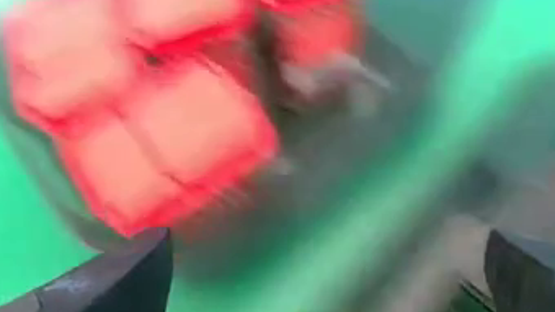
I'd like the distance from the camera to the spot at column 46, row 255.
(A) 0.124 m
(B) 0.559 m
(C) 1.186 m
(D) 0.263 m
(D)

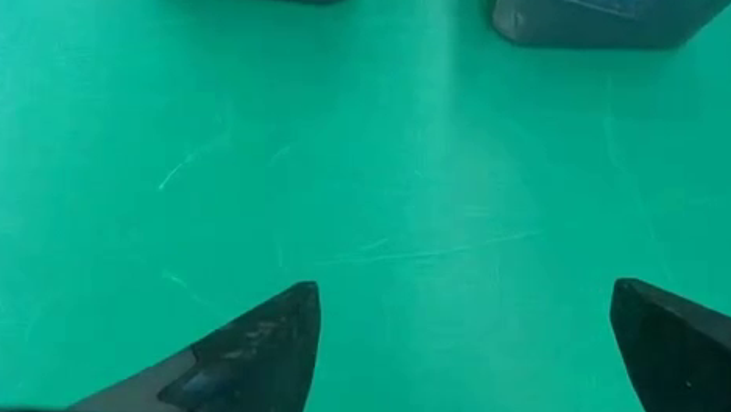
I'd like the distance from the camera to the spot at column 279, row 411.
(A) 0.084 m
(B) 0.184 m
(A)

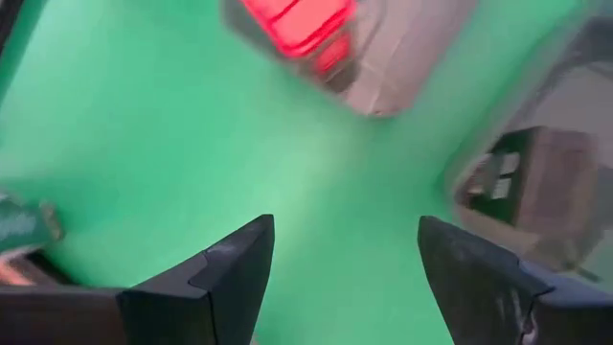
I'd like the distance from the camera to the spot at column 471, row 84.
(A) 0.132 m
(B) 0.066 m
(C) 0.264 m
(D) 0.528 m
(C)

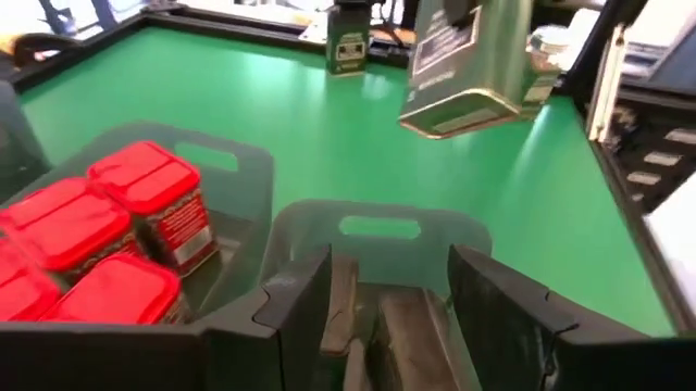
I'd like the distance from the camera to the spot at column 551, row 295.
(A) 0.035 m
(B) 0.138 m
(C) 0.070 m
(C)

